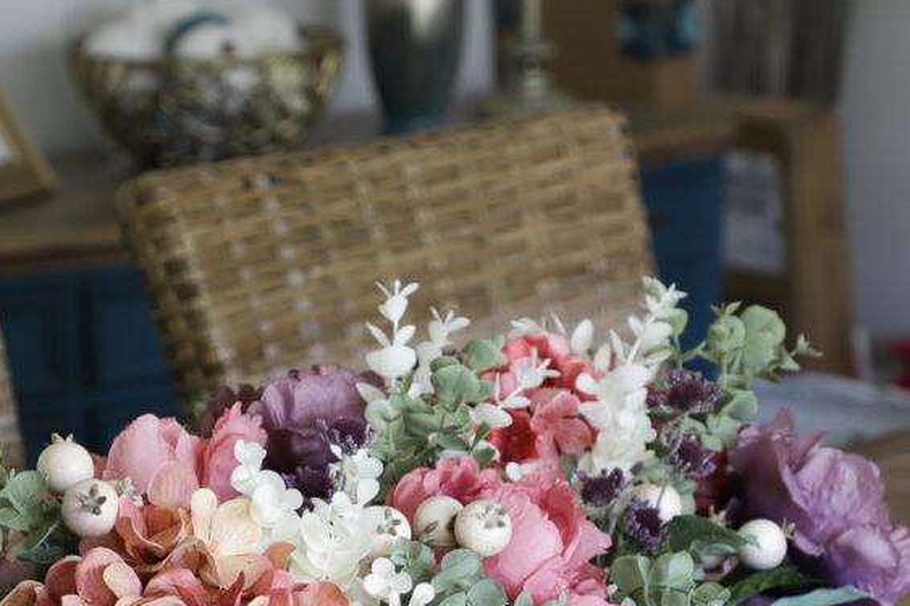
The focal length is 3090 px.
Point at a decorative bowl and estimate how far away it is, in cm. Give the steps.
Location: (210, 101)
Opposite edges: (94, 110), (332, 88)
Size in pixels = √((332 - 94)² + (110 - 88)²) = 239 px
True size ≈ 23.8 cm
Depth = focal length · true size / size in pixels = 3090 · 23.8 / 239 = 307.7 cm
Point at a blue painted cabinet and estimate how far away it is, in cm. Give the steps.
Location: (126, 366)
Opposite edges: (15, 366), (716, 223)
Size in pixels = √((716 - 15)² + (366 - 223)²) = 715 px
True size ≈ 71.0 cm
Depth = focal length · true size / size in pixels = 3090 · 71.0 / 715 = 306.8 cm
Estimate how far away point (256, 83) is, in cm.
305.7
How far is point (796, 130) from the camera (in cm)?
359.3
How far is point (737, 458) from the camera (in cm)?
188.2
